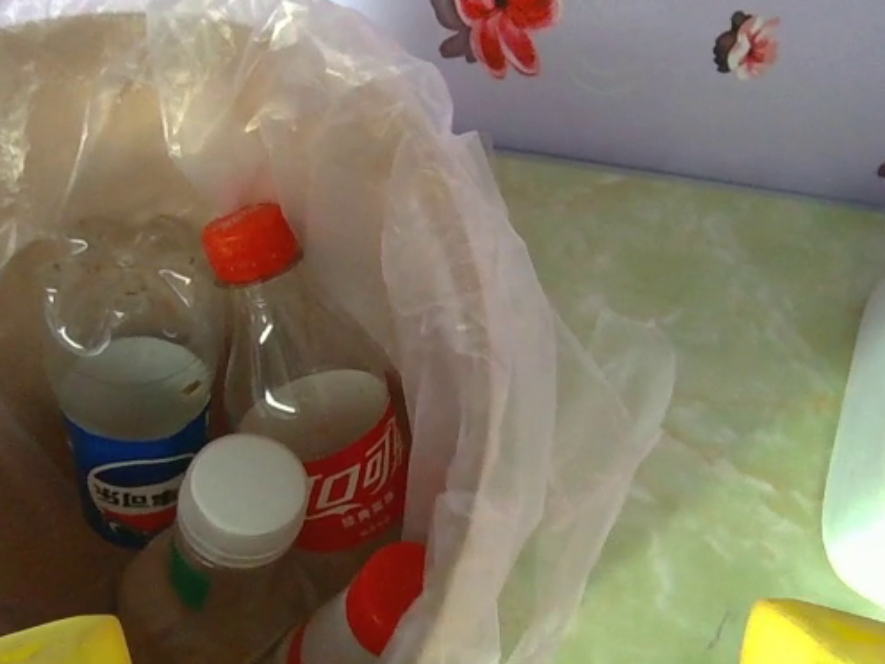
Along the image's horizontal axis, which side of the white ribbed cap at x=243, y=495 do the jaws fall on?
right
Hey, if I nudge the gripper 200 millimetres forward, are the fingertips going to end up past the white ribbed cap at x=243, y=495?
yep
